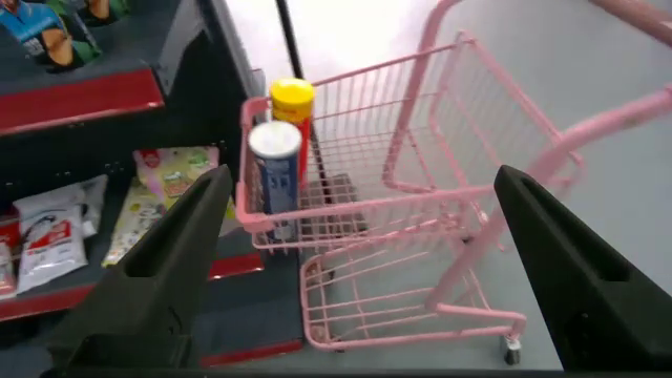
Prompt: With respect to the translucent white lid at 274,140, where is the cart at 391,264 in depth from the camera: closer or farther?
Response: farther

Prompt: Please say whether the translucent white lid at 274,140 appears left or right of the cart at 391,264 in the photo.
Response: left

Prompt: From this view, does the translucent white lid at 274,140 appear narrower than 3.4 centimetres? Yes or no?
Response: no

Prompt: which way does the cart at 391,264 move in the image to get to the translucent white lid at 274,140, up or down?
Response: up

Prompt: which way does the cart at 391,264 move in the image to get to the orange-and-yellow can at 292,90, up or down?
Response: up

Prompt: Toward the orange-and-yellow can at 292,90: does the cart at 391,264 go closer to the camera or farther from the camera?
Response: closer

